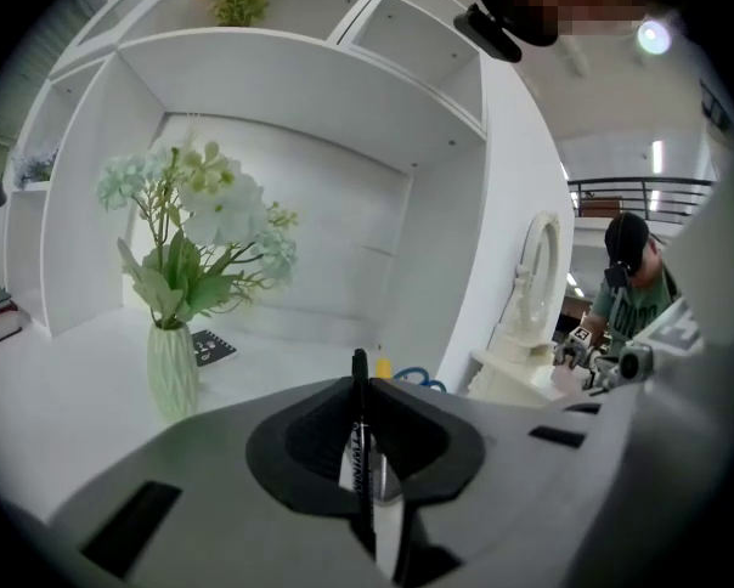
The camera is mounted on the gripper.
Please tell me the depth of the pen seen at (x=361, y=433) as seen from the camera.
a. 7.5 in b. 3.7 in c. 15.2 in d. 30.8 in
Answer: b
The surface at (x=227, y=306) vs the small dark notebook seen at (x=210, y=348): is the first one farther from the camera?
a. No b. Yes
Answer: b
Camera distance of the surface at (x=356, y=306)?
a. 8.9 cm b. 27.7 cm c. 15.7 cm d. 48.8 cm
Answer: d
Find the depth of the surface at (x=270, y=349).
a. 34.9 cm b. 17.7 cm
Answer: a
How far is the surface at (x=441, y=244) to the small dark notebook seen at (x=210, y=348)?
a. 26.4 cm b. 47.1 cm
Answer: b
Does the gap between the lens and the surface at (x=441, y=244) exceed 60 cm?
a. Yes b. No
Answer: b
